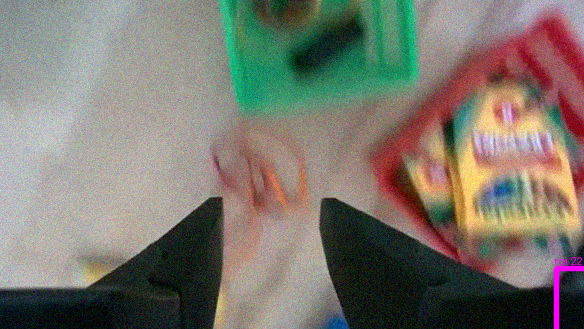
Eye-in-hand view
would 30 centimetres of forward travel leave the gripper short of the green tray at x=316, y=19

no

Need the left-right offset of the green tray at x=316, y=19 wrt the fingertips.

Approximately 4.4 centimetres to the right.

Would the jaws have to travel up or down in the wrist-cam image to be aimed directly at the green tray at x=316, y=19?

Up, toward the green tray at x=316, y=19.

